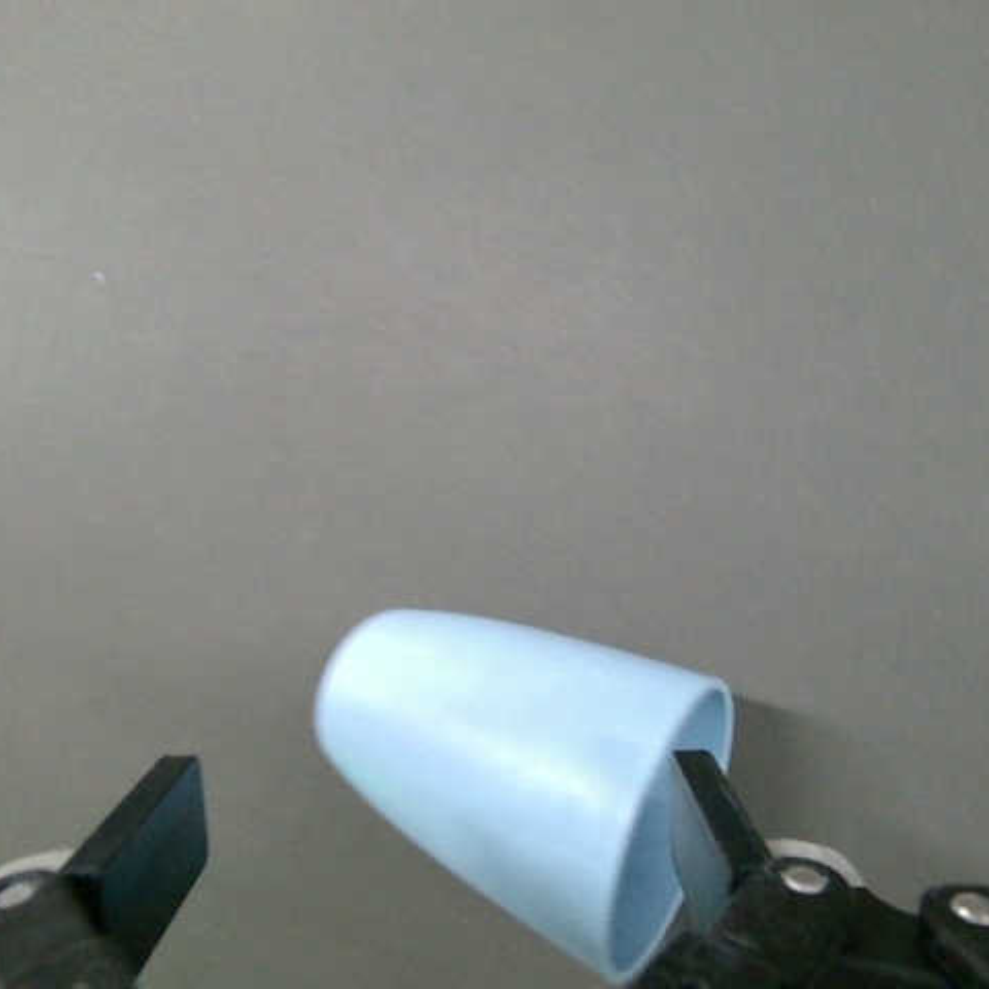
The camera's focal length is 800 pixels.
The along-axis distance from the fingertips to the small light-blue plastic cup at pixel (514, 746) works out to 2.3 cm.
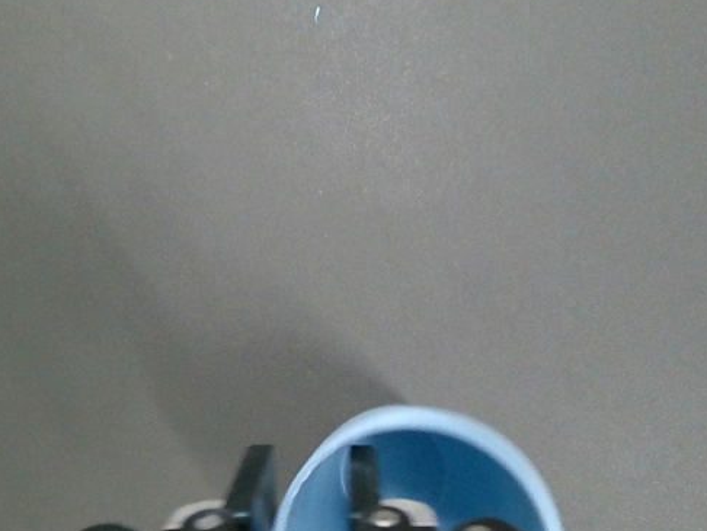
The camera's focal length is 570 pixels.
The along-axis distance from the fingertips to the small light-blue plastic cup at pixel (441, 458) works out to 5.6 cm.
